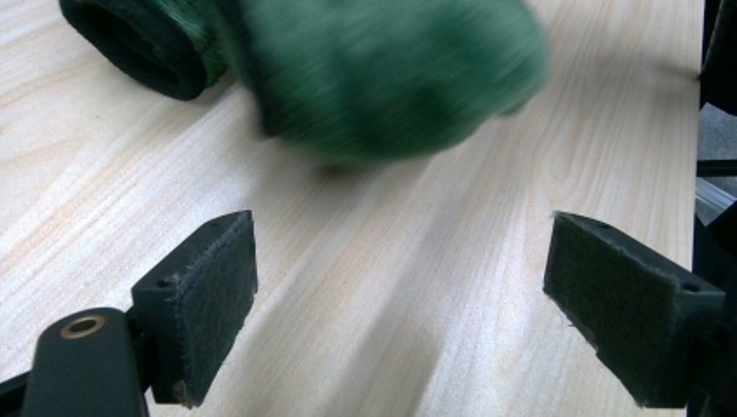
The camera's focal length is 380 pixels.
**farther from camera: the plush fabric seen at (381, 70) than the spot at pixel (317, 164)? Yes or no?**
No

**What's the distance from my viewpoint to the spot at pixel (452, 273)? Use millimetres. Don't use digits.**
One hundred forty-two millimetres

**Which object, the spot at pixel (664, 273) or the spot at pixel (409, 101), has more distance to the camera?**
The spot at pixel (409, 101)

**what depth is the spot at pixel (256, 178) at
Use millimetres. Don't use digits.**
One hundred forty-three millimetres

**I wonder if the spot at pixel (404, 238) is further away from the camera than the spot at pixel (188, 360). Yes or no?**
Yes

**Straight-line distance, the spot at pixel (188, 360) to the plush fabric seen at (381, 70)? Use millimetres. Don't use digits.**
Seventy-five millimetres

